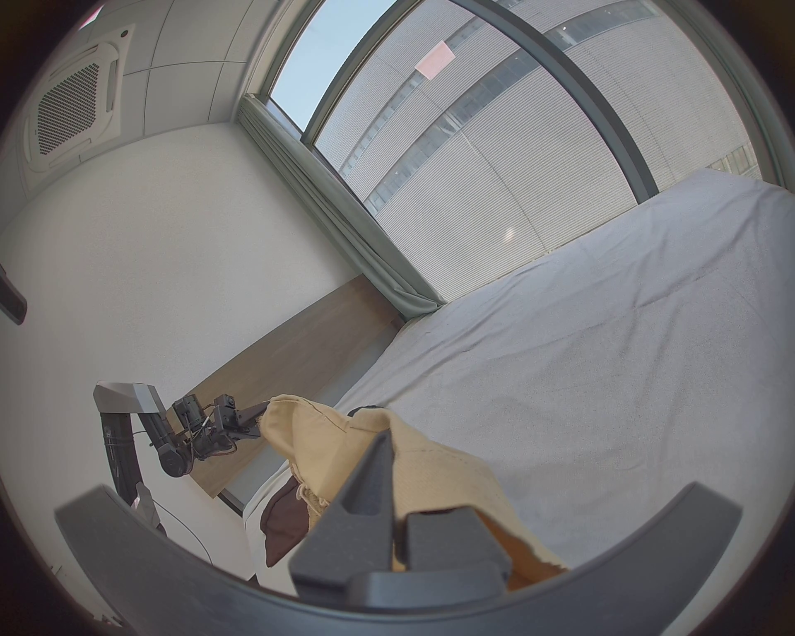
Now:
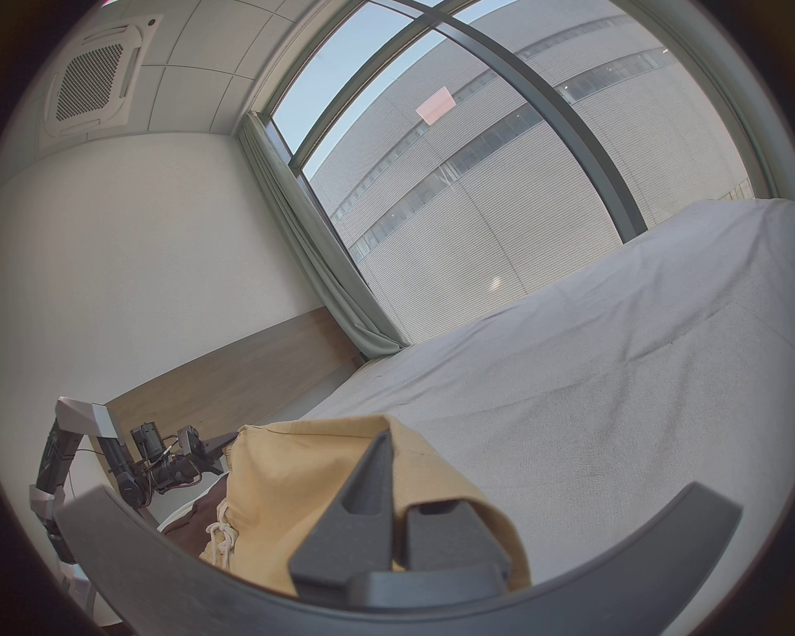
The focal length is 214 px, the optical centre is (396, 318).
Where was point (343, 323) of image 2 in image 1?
[383, 288]
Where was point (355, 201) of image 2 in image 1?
[378, 170]
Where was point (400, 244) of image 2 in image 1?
[429, 209]
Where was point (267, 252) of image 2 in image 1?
[297, 231]
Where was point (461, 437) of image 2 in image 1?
[527, 365]
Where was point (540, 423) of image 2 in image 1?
[581, 350]
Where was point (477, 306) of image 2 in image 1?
[506, 262]
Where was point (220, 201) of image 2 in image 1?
[240, 189]
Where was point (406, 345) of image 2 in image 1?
[443, 303]
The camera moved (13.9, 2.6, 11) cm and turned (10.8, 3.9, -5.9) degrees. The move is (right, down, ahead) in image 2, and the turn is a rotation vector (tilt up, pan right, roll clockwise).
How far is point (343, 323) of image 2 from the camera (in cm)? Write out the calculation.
Same point in image 1: (383, 288)
Lens distortion: small
Without the rotation = (383, 288) rotated by (-10.8, -3.9, 5.9) degrees = (370, 327)
Shift in x = 370 − 343 = 27 px
Pixels from centre = 370 − 396 = -26 px
Depth = (focal length × move right − pixels from centre × move ahead) ÷ shift = (214 × 13.9 − (-26) × 11) ÷ 27 = (2974.6 − (-286)) ÷ 27 = 3260.6 ÷ 27 = 120.8 cm
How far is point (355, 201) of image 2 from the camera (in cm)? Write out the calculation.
Same point in image 1: (378, 170)
Lens distortion: too large to triangulate
Estimated depth ≈ 121.6 cm
